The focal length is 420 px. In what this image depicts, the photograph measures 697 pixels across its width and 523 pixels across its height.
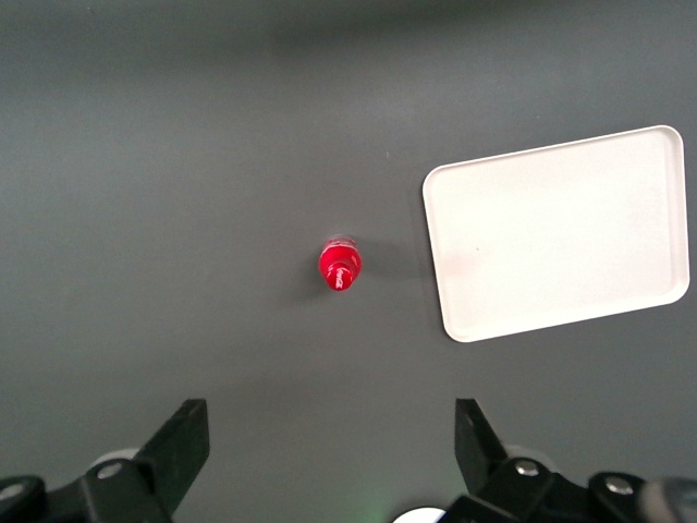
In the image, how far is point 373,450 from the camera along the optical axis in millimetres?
666

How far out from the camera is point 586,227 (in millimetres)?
616

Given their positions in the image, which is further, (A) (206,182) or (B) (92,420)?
(B) (92,420)

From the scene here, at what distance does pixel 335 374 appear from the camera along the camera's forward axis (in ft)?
2.117

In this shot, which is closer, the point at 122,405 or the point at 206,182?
the point at 206,182

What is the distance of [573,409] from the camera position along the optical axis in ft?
2.170

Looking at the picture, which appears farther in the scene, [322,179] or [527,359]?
[527,359]

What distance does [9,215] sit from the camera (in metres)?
0.596

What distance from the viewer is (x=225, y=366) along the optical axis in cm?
63.9

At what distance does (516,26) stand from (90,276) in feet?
2.310

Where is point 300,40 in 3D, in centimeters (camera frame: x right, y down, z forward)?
(-7.3, -30.2, 57.1)

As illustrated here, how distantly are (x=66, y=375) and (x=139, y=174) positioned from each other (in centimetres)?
32.9

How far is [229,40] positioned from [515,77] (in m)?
0.400

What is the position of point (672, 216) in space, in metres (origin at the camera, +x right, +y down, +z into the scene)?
(0.473, -0.068, 0.616)

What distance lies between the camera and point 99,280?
0.614 metres

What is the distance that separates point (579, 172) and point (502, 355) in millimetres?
294

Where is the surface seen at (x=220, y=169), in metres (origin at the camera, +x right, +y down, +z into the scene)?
(-0.189, -0.131, 0.595)

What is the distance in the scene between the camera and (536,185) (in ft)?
1.991

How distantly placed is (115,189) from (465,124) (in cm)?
50.6

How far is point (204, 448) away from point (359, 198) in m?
0.493

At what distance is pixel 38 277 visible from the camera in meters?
0.611
